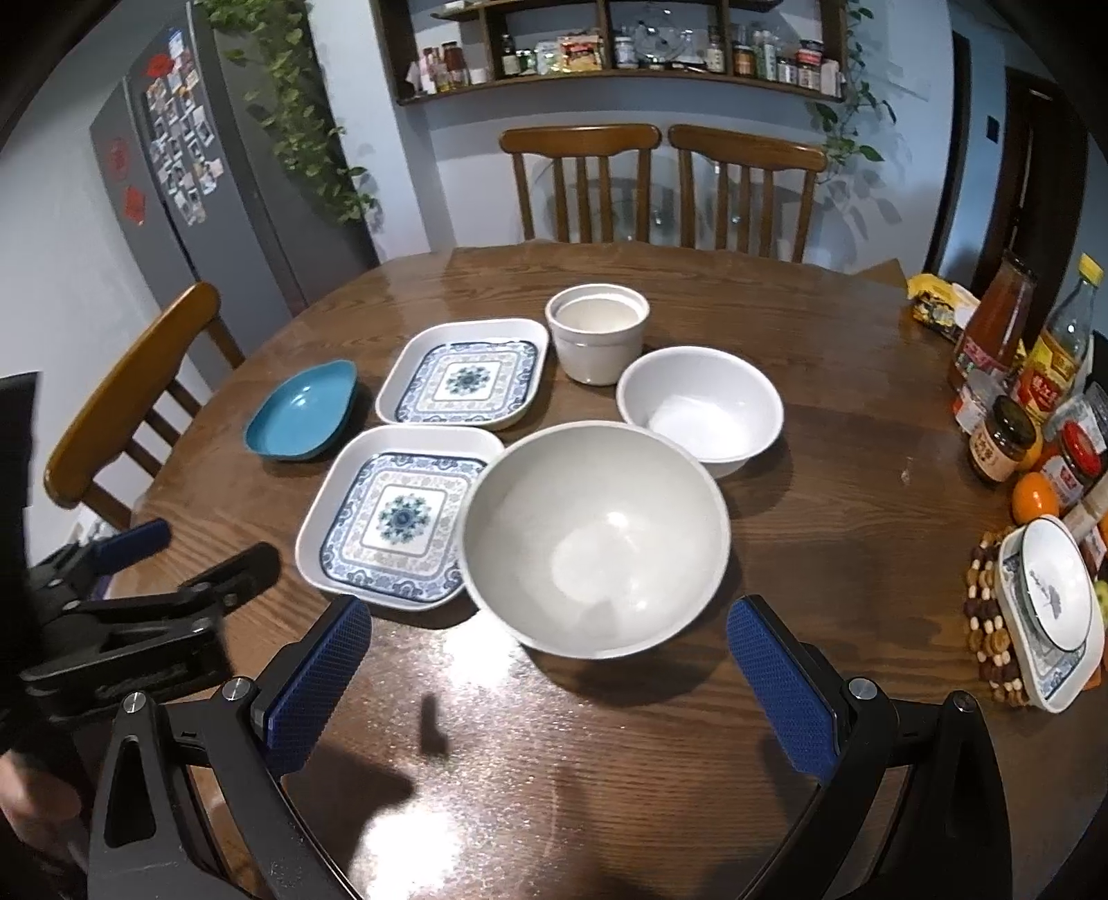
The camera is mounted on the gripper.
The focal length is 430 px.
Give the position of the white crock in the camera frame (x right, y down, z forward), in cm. (3.5, -10.3, 29.9)
